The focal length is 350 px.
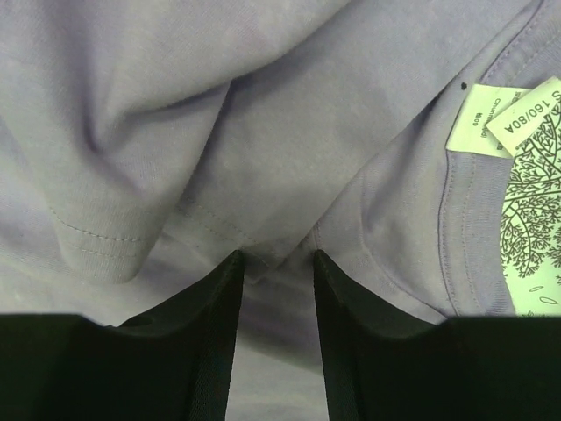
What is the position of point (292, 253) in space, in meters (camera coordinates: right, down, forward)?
(0.005, 0.017, 0.152)

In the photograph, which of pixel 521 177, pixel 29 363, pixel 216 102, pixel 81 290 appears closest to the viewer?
pixel 29 363

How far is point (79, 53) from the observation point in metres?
0.087

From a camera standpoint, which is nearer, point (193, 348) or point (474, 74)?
point (193, 348)

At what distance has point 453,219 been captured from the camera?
0.145 m

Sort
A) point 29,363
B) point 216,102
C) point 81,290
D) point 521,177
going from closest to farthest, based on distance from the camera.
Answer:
1. point 29,363
2. point 216,102
3. point 521,177
4. point 81,290

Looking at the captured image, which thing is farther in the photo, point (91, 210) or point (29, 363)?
point (91, 210)

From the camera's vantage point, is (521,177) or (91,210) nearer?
(91,210)

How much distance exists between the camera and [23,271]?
0.161 meters

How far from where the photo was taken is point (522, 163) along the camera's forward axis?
0.135m

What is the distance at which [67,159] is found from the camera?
90mm

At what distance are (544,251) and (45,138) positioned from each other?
0.622ft

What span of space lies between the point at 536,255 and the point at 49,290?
0.225 m

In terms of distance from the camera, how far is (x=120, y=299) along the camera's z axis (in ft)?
0.539

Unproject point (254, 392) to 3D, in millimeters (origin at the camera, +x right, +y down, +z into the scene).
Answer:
(-14, 95, 183)

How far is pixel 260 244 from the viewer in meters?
0.149

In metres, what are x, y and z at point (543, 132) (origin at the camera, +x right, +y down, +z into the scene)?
(0.100, -0.031, 0.130)

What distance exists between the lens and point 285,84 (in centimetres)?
12.2

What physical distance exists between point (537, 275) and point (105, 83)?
0.185 m

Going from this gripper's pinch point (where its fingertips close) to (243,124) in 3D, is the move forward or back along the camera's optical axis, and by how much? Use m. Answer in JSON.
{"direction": "back", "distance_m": 0.022}

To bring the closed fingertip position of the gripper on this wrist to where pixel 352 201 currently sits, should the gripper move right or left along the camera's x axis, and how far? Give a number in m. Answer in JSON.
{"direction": "right", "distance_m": 0.031}

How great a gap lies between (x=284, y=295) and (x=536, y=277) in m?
0.114

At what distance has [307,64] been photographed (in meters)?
0.119

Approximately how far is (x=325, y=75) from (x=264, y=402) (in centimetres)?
16.6

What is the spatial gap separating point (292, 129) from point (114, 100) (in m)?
0.061

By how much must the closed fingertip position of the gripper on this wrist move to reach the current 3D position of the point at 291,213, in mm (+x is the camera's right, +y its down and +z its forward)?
(6, -19, -9)

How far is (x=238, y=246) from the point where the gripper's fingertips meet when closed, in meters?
0.018
